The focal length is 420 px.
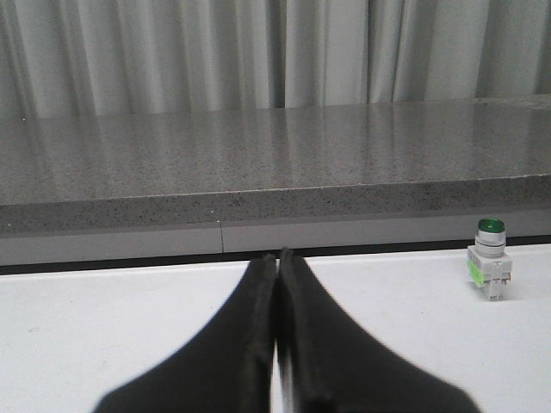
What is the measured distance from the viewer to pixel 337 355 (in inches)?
2.75

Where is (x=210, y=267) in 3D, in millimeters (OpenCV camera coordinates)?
(-83, 101, 533)

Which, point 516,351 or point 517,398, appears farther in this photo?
point 516,351

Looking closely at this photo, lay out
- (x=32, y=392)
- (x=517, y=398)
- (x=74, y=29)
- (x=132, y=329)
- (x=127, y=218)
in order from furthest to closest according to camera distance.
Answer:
(x=74, y=29), (x=127, y=218), (x=132, y=329), (x=32, y=392), (x=517, y=398)

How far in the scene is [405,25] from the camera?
41.42 inches

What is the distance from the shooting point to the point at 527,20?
3.600ft

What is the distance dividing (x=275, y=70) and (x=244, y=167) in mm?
568

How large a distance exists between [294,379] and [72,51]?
3.916ft

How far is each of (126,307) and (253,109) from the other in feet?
2.459

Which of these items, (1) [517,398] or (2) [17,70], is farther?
(2) [17,70]

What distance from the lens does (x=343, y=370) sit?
0.065 metres

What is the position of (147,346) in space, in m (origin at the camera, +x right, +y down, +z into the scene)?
(-0.121, 0.150, 0.400)

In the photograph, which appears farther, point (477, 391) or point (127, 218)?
point (127, 218)

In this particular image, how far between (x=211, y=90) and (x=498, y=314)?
2.863 feet

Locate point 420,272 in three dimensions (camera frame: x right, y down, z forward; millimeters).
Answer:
(169, 100, 498)

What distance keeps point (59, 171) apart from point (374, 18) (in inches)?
32.06

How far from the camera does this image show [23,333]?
0.427 metres

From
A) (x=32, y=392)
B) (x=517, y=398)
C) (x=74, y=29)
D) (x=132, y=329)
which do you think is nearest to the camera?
(x=517, y=398)

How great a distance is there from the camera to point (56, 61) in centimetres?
108.2

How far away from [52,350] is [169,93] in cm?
82.0

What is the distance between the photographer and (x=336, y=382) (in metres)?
0.062

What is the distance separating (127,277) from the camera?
0.520 meters

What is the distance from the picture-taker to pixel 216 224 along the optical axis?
0.529m
